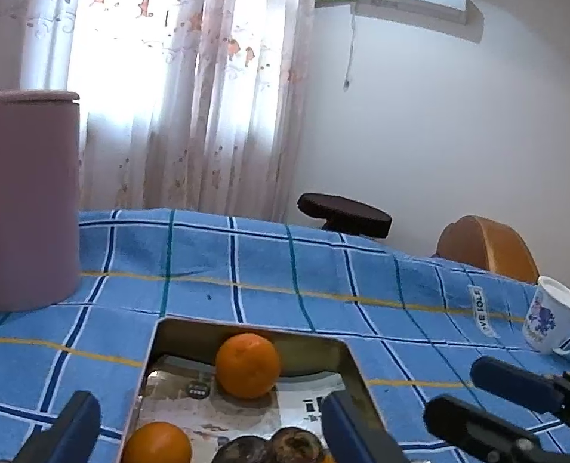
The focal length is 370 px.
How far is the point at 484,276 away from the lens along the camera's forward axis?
55.2 cm

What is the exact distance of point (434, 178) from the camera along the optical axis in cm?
246.1

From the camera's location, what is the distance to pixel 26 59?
720 mm

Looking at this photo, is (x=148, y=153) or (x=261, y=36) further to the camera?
(x=261, y=36)

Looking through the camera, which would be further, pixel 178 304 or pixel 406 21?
pixel 406 21

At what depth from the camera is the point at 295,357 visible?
276 mm

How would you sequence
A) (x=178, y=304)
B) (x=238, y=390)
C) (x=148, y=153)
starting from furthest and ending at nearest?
(x=148, y=153)
(x=178, y=304)
(x=238, y=390)

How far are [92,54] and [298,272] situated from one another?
984 mm

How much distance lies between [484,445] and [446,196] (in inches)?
102.74

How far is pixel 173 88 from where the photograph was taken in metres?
1.312

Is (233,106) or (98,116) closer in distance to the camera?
(98,116)

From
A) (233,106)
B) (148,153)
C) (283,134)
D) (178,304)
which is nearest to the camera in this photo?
(178,304)

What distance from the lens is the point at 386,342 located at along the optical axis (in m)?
0.378

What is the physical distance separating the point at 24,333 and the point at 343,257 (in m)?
0.388

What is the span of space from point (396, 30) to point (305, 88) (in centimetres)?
85.8

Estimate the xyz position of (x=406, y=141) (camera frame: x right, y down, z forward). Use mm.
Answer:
(887, -663, 2482)

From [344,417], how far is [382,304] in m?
0.386

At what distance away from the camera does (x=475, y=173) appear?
235.1cm

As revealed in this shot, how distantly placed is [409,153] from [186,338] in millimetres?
2524

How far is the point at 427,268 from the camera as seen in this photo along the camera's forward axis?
51.4 cm

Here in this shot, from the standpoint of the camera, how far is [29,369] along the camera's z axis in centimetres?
20.5

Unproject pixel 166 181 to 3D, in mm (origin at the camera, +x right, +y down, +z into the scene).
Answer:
(-466, -212, 1405)

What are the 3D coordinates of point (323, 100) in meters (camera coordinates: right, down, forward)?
(0.313, -0.976, 2.596)
